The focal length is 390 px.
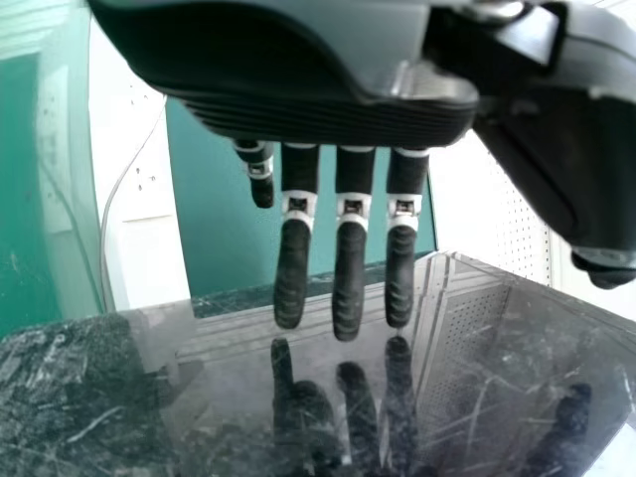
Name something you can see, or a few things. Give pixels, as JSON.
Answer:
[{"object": "glossy door panel", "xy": [228, 397]}]

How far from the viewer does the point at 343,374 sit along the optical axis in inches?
6.09

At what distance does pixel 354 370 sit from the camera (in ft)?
0.516

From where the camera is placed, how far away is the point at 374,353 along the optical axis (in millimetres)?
171
